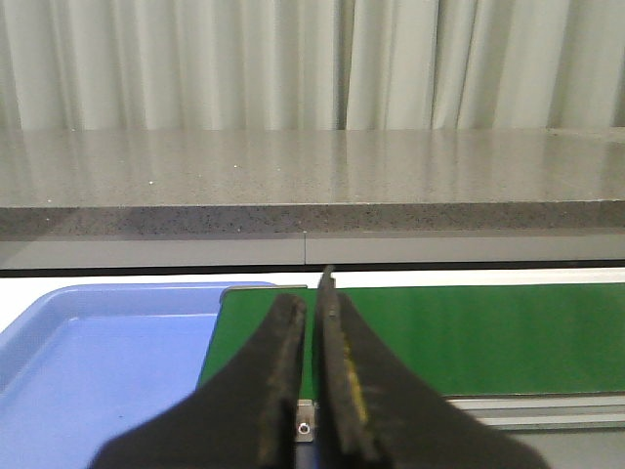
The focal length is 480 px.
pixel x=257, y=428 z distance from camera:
6.3 cm
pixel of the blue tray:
x=89, y=371
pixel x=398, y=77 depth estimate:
111.2 cm
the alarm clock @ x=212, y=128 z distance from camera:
not visible
